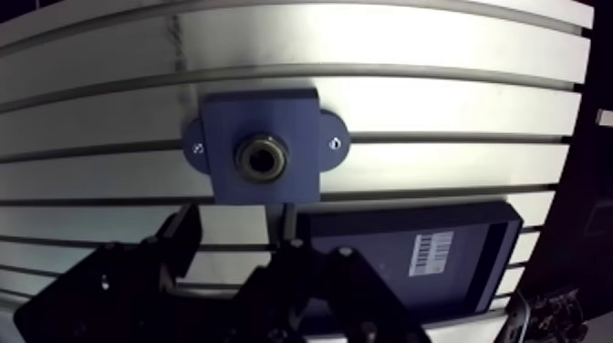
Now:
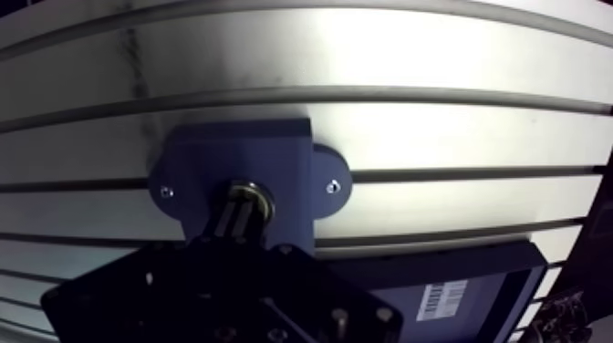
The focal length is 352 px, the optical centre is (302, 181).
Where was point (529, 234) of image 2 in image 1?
[505, 196]
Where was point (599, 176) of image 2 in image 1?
[567, 145]
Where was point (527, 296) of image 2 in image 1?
[507, 252]
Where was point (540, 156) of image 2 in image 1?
[509, 124]
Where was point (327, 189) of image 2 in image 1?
[330, 145]
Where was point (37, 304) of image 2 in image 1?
[60, 271]
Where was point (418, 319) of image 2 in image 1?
[410, 274]
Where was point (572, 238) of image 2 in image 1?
[547, 203]
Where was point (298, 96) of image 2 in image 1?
[307, 71]
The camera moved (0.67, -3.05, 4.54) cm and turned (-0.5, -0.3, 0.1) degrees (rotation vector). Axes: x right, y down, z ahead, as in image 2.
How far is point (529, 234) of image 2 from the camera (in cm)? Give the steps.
Match in image 1: (505, 196)
Lens distortion: too large to triangulate
Depth ≈ 23.2 cm
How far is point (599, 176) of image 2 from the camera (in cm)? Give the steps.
Match in image 1: (567, 145)
Lens distortion: too large to triangulate
Depth ≈ 20.4 cm
